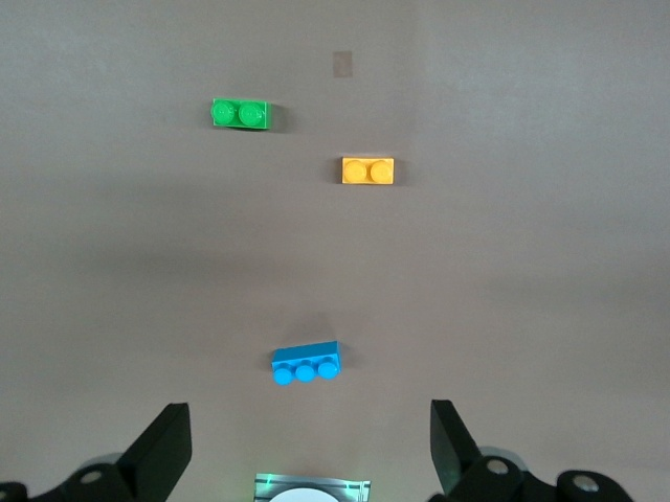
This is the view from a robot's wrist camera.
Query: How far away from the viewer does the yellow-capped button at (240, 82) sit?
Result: I can't tell, because I don't see any yellow-capped button.
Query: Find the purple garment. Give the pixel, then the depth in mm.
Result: I can't see the purple garment here.
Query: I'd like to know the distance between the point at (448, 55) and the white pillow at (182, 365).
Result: This image doesn't seem to have a white pillow in it.
Query: Quick one: depth of the point at (168, 38)?
Result: 487 millimetres
Query: Where in the image can you see the table?
Result: (311, 438)
